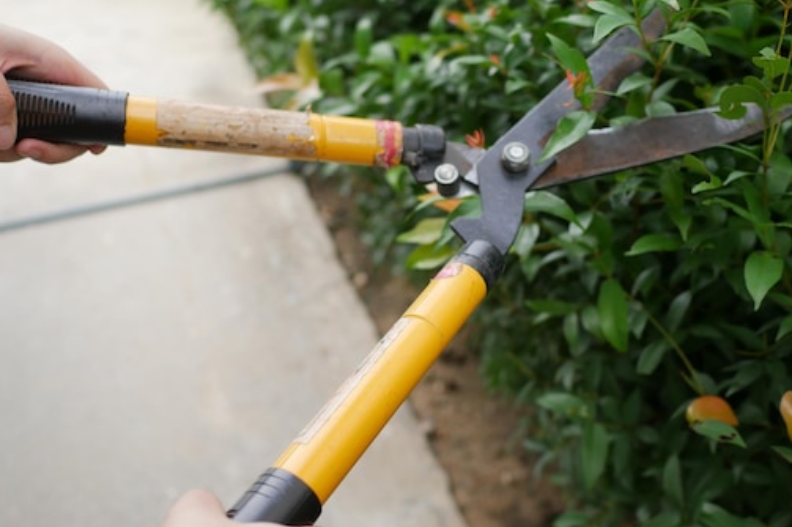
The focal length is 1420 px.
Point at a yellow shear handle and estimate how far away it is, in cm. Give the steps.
Location: (369, 397)
Opposite edges: (265, 519), (492, 249)
Span in the image = sqrt((492 - 265)^2 + (519 - 249)^2) = 353 px
True span ≈ 21.6 cm
Distance = focal length * true span / span in the image = 1420 * 21.6 / 353 = 86.9 cm
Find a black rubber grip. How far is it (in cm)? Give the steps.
Location: (68, 114)
Opposite edges: (18, 106), (125, 121)
Span in the image = sqrt((125 - 18)^2 + (121 - 106)^2) = 108 px
True span ≈ 7.5 cm
Distance = focal length * true span / span in the image = 1420 * 7.5 / 108 = 98.6 cm
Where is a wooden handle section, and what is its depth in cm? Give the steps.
Location: (263, 131)
Opposite edges: (128, 118), (402, 143)
Span in the image = sqrt((402 - 128)^2 + (143 - 118)^2) = 275 px
True span ≈ 19.3 cm
Distance = focal length * true span / span in the image = 1420 * 19.3 / 275 = 99.7 cm
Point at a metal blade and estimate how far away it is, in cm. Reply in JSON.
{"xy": [651, 142], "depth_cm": 98.7}
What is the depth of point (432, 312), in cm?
90.9
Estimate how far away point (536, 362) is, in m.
1.283
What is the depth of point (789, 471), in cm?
102.6
